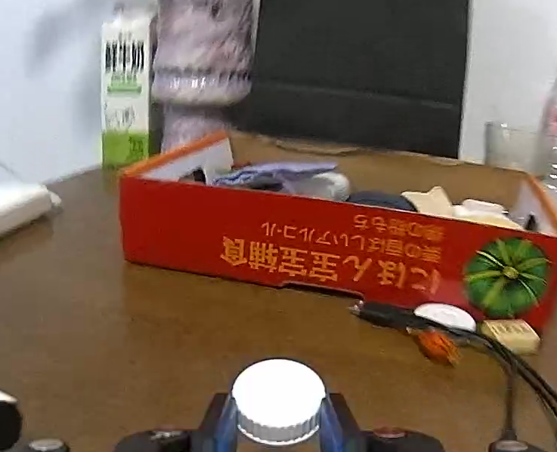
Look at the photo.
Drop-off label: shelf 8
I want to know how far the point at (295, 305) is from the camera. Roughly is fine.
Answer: 366mm
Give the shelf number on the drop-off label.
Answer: Shelf 8
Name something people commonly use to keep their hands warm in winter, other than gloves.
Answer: People often keep their hands warm with mittens.
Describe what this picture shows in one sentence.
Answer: A brown tabletop holds an open red box full of assorted items, with cables, a carton and a pinkish vase-like object around it, and a white cap at the gripper in front.
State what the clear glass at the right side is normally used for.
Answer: Holding drinks
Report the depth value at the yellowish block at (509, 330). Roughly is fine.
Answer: 323mm
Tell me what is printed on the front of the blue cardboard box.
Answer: The cardboard box is red, not blue, and its front has upside-down yellowish lettering and a picture of something round and green.
